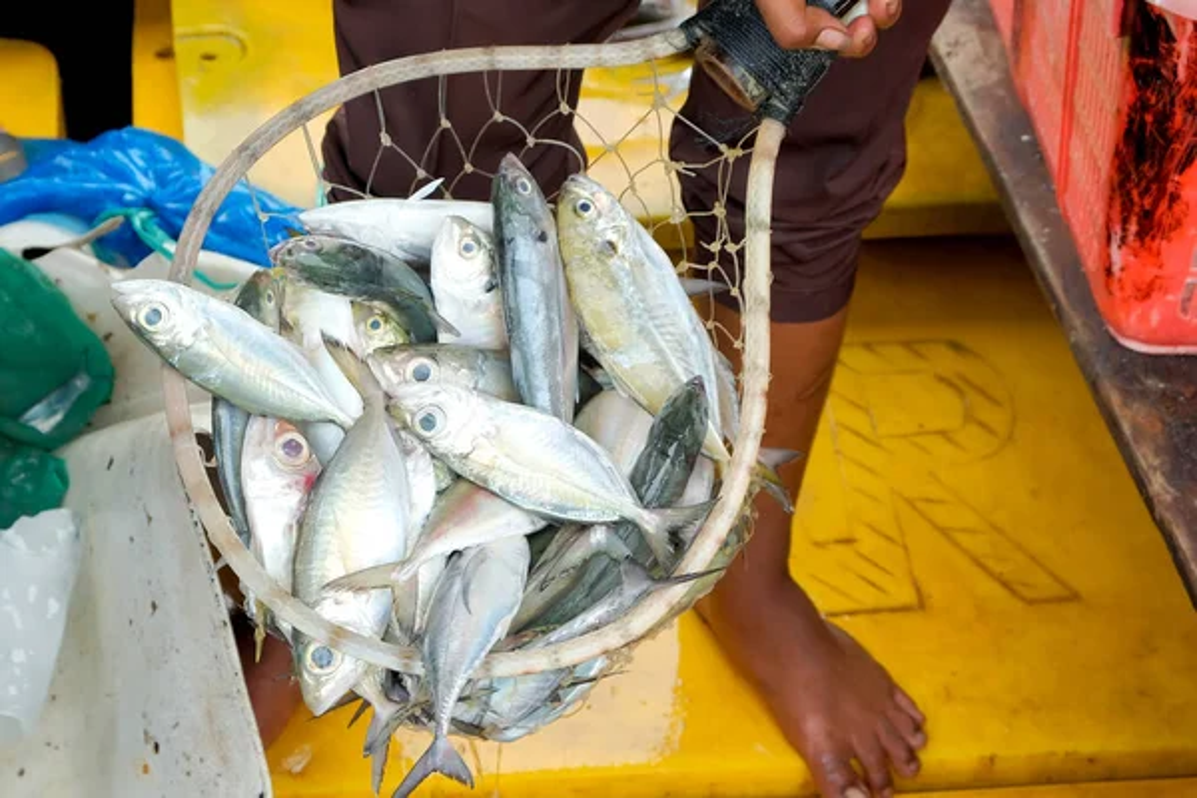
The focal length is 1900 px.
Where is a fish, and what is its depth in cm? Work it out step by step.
Pixel: (344, 539)
Edges: (316, 715), (372, 376)
Span in pixels = √((372 − 316)² + (715 − 376)²) = 344 px
Actual span ≈ 18.0 cm
Depth = focal length × actual span / span in pixels = 1900 × 18.0 / 344 = 99.4 cm
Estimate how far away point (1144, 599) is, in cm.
147.7
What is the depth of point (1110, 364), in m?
1.361
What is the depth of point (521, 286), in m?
1.044
